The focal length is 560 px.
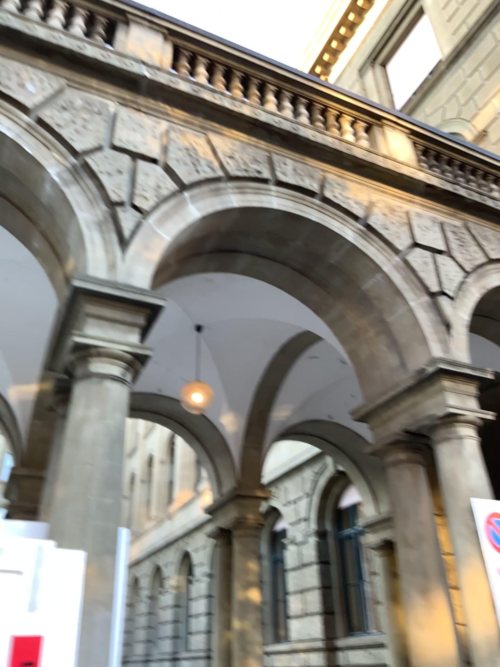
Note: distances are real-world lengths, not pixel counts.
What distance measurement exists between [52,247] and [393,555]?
12.9 feet

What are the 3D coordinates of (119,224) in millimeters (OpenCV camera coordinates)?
(-945, -751, 4098)

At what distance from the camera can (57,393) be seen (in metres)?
3.94

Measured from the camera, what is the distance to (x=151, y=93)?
15.9ft

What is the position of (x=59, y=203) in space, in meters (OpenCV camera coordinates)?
(-1.39, -0.91, 4.12)

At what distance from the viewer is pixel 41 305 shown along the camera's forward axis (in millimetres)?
4434

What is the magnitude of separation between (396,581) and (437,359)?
1.96 m

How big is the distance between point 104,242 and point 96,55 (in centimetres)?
169

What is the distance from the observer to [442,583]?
428 centimetres

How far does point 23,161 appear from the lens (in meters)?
4.17

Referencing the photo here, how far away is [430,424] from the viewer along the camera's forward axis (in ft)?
15.6

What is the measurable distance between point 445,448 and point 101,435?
110 inches

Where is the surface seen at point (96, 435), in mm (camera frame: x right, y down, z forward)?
(-874, 621, 3209)

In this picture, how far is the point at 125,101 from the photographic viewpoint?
15.5 ft

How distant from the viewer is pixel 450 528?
4.28 metres

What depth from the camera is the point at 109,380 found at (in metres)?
3.42
